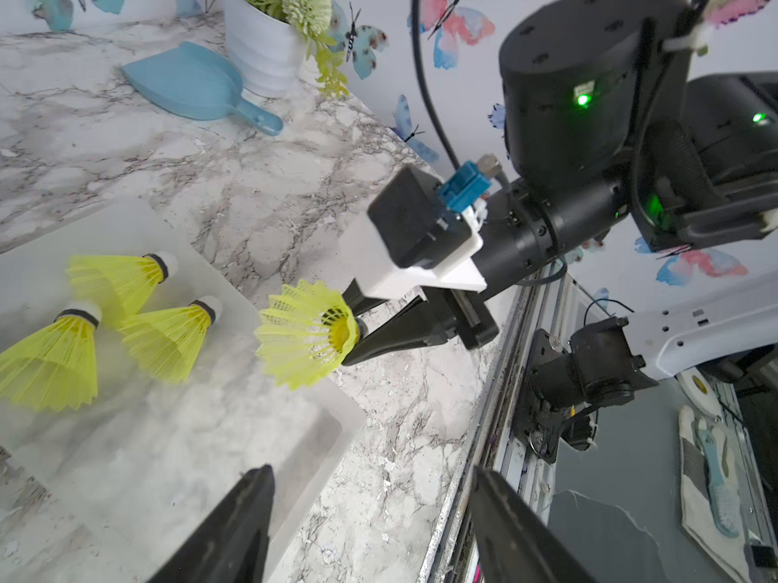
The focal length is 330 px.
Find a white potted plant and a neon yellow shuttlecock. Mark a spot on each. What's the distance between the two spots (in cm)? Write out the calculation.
White potted plant: at (275, 31), depth ≈ 43.4 cm
Neon yellow shuttlecock: at (42, 373), depth ≈ 23.6 cm
Difference in the image plane ≈ 39.8 cm
Depth difference = 43.4 - 23.6 = 19.8 cm
Total distance = √(difference in the image plane² + depth difference²) = √(39.8² + 19.8²) = 44.5 cm
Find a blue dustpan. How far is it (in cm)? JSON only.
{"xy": [188, 79], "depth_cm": 46.0}
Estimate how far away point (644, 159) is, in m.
0.16
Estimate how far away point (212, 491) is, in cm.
27.1
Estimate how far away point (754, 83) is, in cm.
16.2
